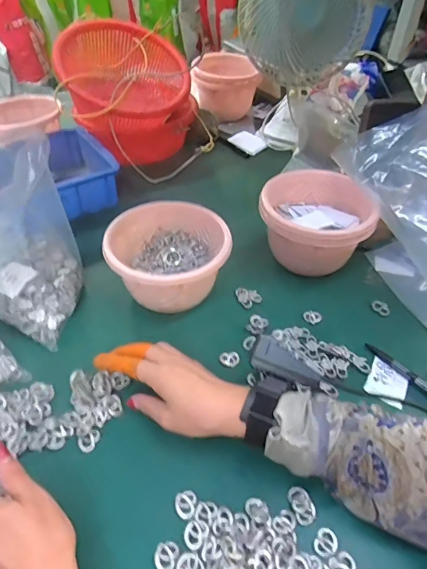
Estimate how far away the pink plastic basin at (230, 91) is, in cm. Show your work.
Edge pixels: (191, 79), (262, 79)
Physical span ≈ 15.6 cm
Span in the image = 262 − 191 = 71 px
Focal length ≈ 420 px
Depth = focal length × physical span / span in the image = 420 × 15.6 / 71 = 92.3 cm
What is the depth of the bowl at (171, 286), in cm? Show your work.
Edge pixels: (101, 250), (231, 250)
Physical span ≈ 16.7 cm
Span in the image = 231 − 101 = 130 px
Depth = focal length × physical span / span in the image = 420 × 16.7 / 130 = 54.0 cm
